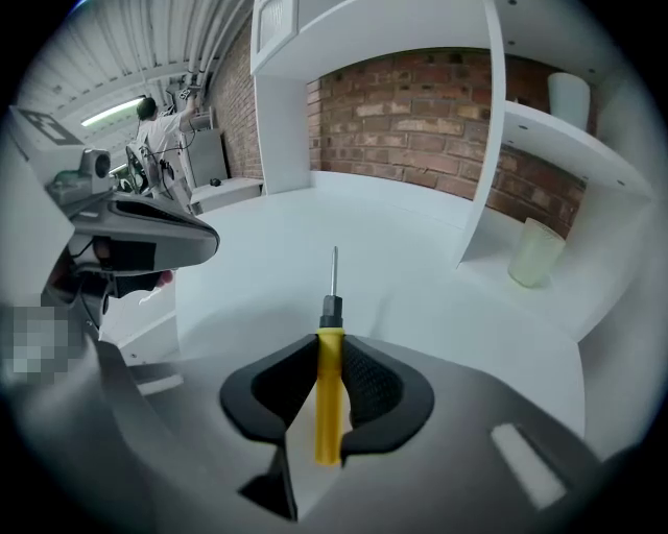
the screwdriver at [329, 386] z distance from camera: 3.8 inches.
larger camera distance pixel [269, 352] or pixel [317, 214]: Pixel [317, 214].
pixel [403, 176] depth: 19.5 inches.
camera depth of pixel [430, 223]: 14.9 inches.
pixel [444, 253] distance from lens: 10.3 inches.
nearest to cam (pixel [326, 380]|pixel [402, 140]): Pixel [326, 380].
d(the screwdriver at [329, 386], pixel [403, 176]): 24.1 inches.
